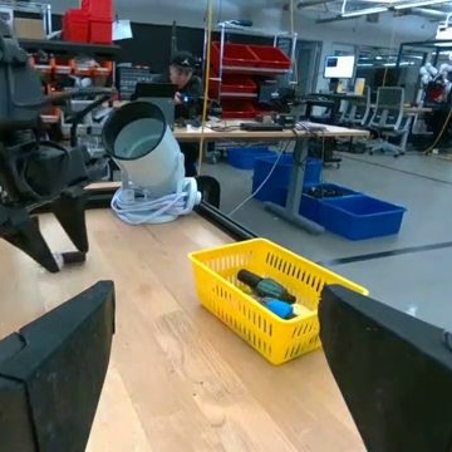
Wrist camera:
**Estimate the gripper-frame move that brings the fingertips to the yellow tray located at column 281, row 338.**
0.080 m to the right, 0.152 m down and 0.193 m forward

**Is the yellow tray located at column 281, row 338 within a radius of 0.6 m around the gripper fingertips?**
Yes

